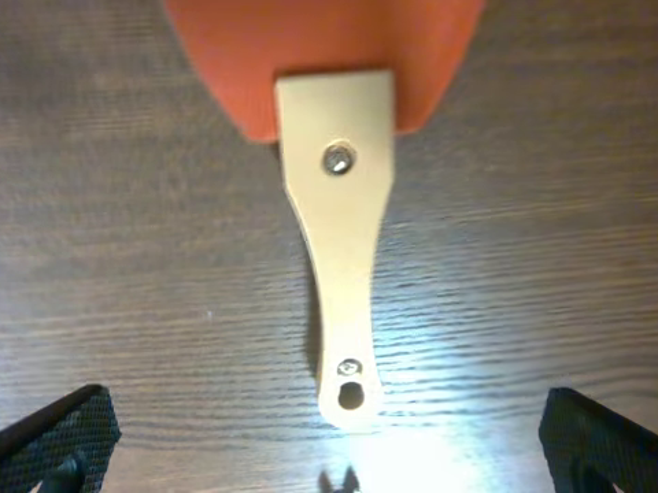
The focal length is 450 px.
<question>Is there a pale handle in view? (Y/N)</question>
<answer>Y.</answer>
<question>distance from camera to the point at column 277, row 249?</question>
<answer>16.1 centimeters.</answer>
<question>Locate the orange blade and estimate the distance from the camera (centimeters). (Use "can't see it" if it's out of view.)</question>
<answer>column 328, row 55, 12.7 centimeters</answer>
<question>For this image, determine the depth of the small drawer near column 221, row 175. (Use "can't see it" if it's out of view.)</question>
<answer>can't see it</answer>
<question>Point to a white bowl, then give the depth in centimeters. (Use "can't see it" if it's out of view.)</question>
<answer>can't see it</answer>
